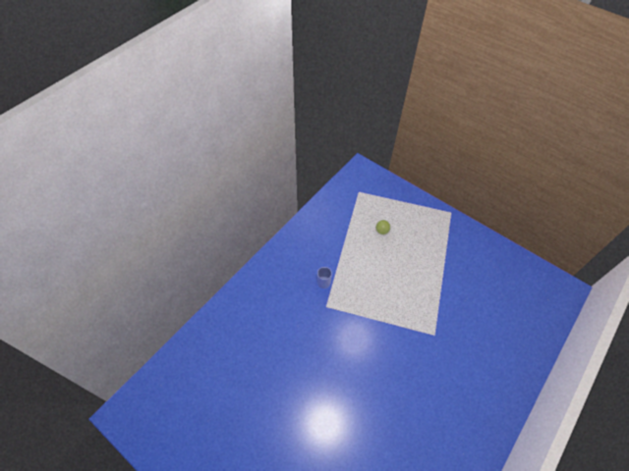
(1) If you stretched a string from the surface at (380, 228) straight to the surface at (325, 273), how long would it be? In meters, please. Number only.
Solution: 0.207
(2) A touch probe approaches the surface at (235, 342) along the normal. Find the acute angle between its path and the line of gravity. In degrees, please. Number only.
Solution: 0
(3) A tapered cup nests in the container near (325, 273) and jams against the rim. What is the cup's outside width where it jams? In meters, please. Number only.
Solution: 0.035
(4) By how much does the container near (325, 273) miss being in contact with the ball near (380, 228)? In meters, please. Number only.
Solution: 0.197
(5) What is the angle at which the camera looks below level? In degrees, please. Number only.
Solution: 57
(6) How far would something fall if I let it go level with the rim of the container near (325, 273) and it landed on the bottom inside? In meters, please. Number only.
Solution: 0.051
